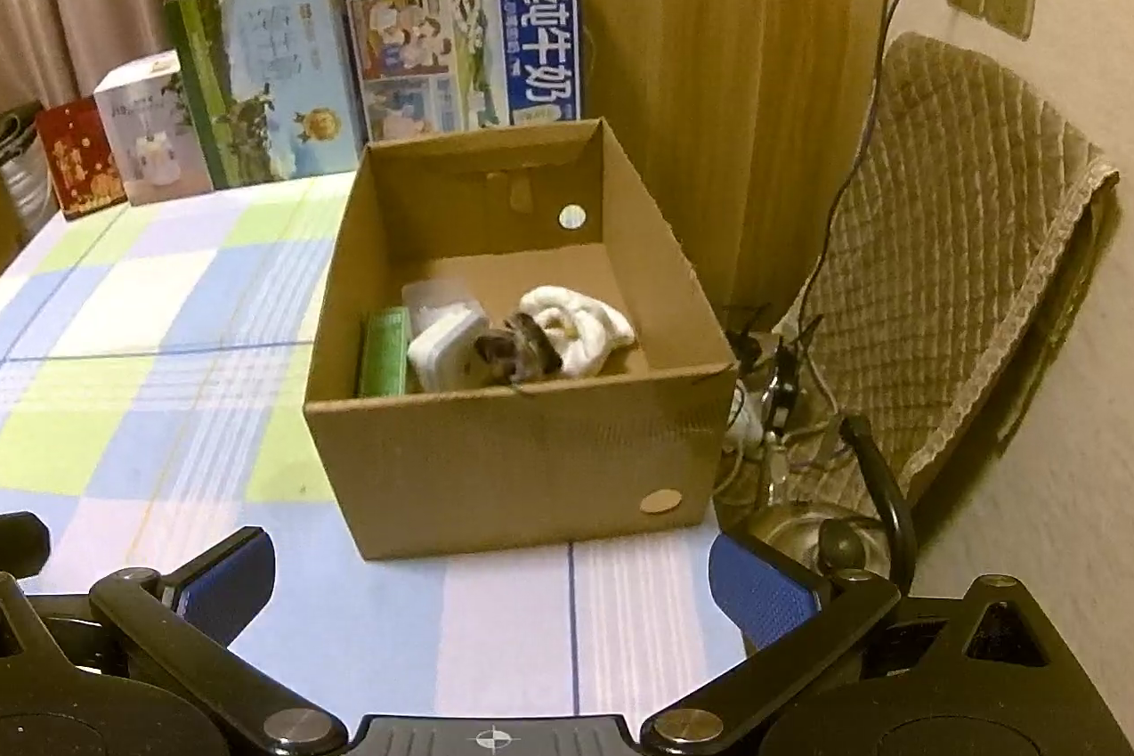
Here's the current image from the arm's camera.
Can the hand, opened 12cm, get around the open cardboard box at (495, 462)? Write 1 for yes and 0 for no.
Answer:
0
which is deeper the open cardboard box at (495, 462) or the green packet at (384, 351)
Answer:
The green packet
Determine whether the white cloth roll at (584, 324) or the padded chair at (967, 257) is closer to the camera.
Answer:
The white cloth roll
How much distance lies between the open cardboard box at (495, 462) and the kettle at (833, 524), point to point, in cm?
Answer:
33.2cm
